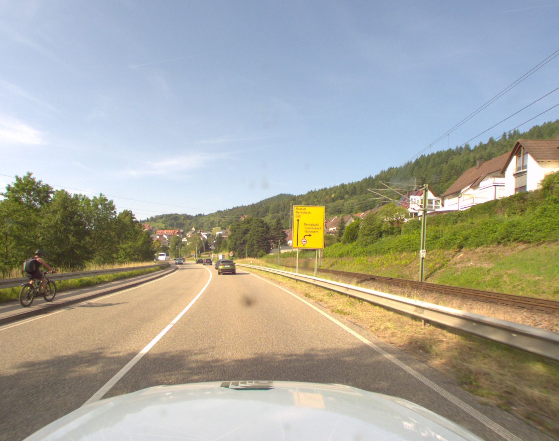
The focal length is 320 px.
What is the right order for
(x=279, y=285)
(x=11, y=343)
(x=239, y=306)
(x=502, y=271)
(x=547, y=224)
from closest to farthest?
1. (x=11, y=343)
2. (x=239, y=306)
3. (x=279, y=285)
4. (x=502, y=271)
5. (x=547, y=224)

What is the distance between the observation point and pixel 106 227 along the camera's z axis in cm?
4234

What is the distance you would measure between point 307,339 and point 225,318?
289 centimetres

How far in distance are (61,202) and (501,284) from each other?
1638 inches

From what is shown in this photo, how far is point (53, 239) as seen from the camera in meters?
32.9

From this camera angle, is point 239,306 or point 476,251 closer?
point 239,306

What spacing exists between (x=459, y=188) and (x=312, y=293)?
52.1 m

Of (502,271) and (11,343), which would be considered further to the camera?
(502,271)

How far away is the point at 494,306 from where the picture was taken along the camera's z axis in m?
9.78

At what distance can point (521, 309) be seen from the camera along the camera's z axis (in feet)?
30.0

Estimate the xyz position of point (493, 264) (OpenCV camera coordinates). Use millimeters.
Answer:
(13593, 2953, 22316)

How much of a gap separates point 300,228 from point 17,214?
29430mm

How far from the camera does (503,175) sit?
54.0 meters

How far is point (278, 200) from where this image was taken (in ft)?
69.0

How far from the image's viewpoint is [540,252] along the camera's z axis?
65.9 feet

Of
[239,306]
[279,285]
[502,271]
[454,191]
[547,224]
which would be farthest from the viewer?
[454,191]

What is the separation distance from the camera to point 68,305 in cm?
1042

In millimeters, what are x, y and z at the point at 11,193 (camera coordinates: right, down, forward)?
(-32422, -3360, 36023)

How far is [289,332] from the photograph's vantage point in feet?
21.6

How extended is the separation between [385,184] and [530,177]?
79.2ft

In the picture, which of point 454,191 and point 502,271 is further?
point 454,191

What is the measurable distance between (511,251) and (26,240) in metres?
41.4

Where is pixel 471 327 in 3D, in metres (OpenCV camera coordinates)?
(2.73, 1.54, 4.83)
